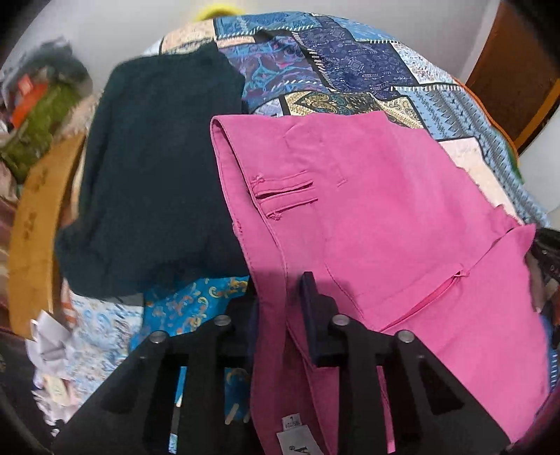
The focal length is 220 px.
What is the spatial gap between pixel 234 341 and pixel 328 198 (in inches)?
4.47

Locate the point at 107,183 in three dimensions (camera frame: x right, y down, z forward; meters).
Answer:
(-0.176, -0.043, 0.163)

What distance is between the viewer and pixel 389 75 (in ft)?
0.99

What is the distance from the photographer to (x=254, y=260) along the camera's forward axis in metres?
0.12

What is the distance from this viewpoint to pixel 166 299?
180 mm

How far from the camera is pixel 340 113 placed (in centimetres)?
20.1

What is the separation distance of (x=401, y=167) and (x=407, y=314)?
0.12 metres

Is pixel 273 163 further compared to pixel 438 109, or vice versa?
pixel 438 109

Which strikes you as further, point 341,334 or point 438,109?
point 438,109

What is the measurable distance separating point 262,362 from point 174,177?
0.14 metres

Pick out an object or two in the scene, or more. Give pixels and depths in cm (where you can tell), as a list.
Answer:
- patchwork bedspread (350, 66): 32.0 cm
- door (515, 70)
- white care label (298, 441)
- dark teal garment (153, 182): 14.8 cm
- pink pants (368, 217): 15.1 cm

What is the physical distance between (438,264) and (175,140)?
23.7 centimetres

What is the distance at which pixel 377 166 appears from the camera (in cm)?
16.9

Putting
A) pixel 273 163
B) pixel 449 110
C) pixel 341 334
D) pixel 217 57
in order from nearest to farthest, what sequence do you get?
pixel 341 334 → pixel 273 163 → pixel 217 57 → pixel 449 110

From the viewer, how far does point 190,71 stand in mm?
197

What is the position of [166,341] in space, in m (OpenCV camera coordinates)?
(-0.042, 0.043, 0.063)

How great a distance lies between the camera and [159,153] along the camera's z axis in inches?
6.19

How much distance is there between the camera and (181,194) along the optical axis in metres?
0.14
